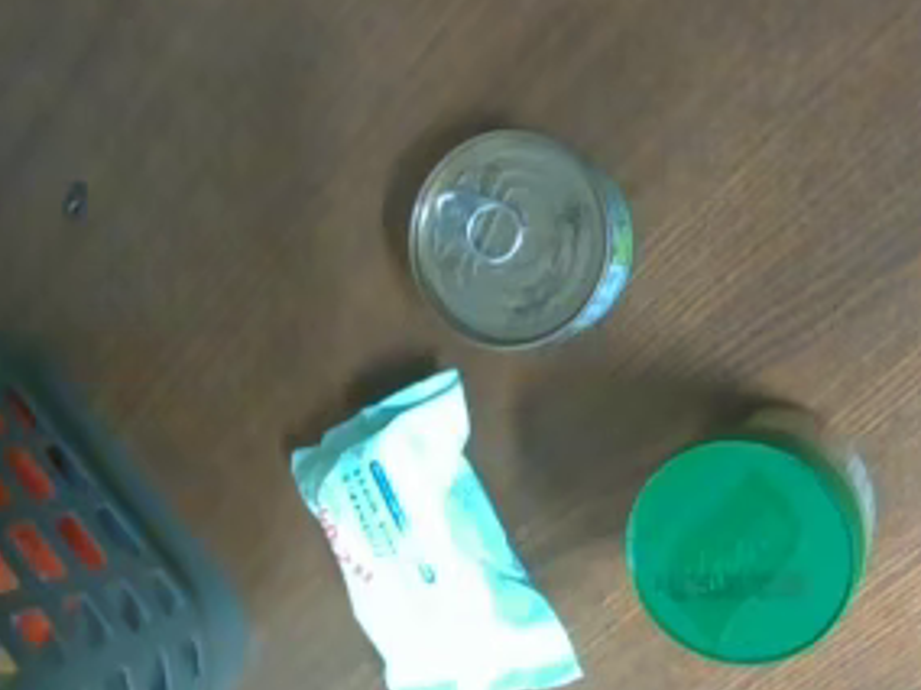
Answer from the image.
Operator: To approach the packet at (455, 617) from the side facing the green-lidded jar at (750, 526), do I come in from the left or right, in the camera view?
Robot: Right
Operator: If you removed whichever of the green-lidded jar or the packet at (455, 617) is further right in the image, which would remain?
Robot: The packet
